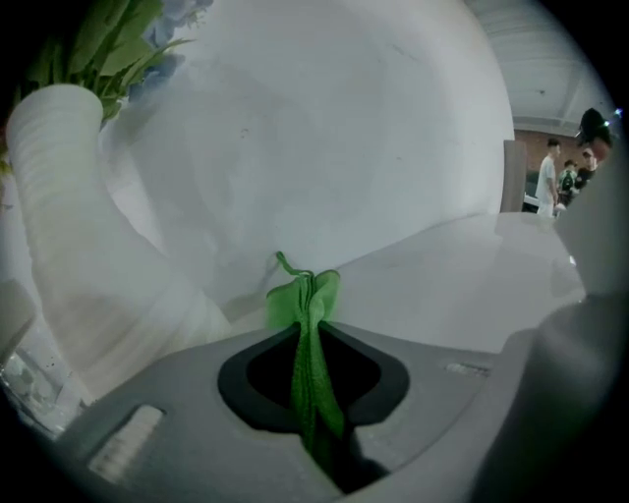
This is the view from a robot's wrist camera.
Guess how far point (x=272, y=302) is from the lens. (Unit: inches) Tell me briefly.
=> 4.6 inches.
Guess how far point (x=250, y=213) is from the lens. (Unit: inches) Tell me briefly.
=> 5.1 inches.
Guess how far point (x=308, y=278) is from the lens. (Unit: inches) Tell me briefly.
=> 4.9 inches.
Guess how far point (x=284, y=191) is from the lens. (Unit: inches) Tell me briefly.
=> 5.2 inches.
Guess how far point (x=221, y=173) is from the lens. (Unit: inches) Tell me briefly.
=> 4.3 inches.
